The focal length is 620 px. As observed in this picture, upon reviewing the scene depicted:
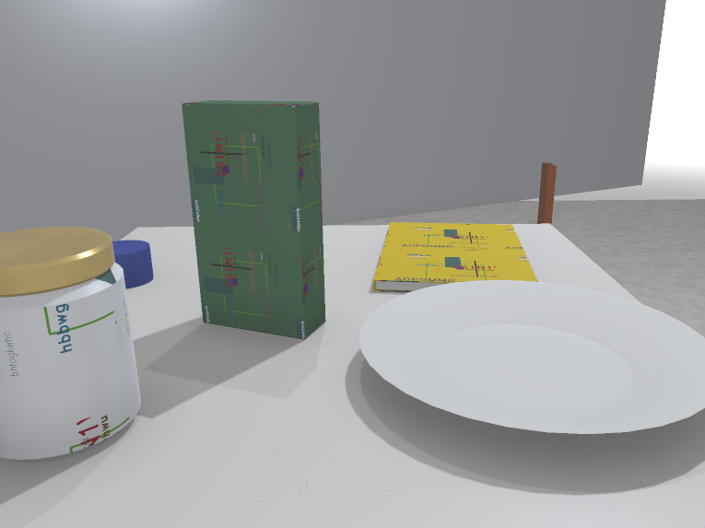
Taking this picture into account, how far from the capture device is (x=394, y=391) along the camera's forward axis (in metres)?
0.38

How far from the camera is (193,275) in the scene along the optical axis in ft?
1.96

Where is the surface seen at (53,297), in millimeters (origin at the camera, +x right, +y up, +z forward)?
(-141, -16, 294)

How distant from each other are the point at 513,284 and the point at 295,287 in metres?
0.18

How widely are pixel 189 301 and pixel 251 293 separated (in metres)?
0.10

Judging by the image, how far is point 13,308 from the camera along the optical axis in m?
0.29

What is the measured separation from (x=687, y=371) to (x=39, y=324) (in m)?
0.35

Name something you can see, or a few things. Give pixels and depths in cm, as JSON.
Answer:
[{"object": "plate", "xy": [542, 357], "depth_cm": 41.1}, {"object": "jar", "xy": [58, 344], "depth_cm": 29.8}, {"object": "box", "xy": [257, 214], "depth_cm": 43.6}, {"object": "book", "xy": [449, 255], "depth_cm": 60.8}]

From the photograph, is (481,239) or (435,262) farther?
(481,239)

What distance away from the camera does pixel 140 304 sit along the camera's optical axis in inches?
20.66

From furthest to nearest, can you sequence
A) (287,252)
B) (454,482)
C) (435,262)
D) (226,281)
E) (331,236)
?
(331,236)
(435,262)
(226,281)
(287,252)
(454,482)

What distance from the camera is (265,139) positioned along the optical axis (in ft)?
1.36

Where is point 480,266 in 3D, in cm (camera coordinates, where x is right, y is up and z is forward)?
(11.9, -0.3, 57.4)

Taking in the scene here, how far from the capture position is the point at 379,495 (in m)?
0.29

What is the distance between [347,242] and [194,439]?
38.8cm

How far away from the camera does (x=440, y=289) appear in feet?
1.60

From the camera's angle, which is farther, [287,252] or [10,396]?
[287,252]

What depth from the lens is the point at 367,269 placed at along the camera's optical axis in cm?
60.5
